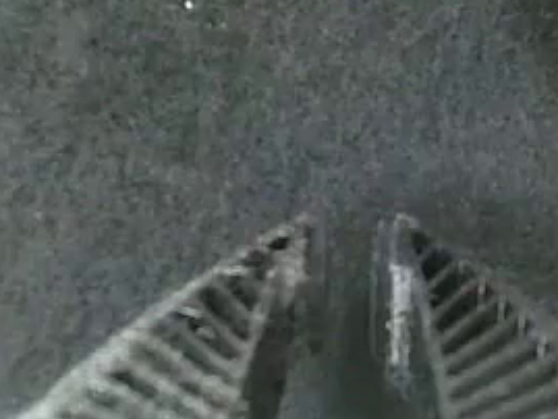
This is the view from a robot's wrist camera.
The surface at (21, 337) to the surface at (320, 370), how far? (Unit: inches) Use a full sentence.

As the crow flies, the surface at (21, 337) to the surface at (320, 370) is 1.7 inches.

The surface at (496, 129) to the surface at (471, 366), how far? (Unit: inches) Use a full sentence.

As the crow flies, the surface at (496, 129) to the surface at (471, 366) is 2.0 inches.

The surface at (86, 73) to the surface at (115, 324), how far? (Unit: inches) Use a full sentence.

As the crow flies, the surface at (86, 73) to the surface at (115, 324) is 1.4 inches.

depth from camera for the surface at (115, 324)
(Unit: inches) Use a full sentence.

The range from the camera to the surface at (115, 324) is 5.6 inches.

